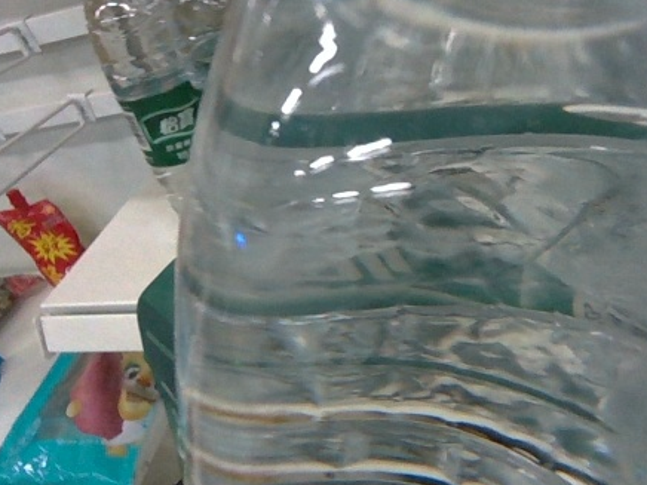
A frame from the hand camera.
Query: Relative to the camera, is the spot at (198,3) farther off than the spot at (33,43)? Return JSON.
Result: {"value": false}
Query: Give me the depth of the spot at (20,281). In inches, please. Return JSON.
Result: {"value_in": 36.4}
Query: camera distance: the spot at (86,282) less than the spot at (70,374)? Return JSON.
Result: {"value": true}
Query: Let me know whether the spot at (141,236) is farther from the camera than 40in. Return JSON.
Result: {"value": false}
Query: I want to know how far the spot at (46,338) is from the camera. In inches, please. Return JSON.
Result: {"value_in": 18.1}
